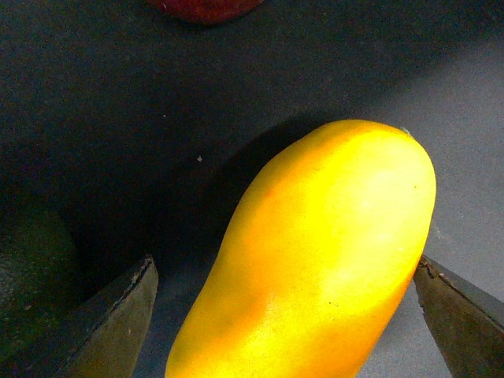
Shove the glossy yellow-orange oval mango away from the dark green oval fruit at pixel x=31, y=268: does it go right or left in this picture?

Right.

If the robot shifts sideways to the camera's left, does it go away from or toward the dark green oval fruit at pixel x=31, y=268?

Toward.

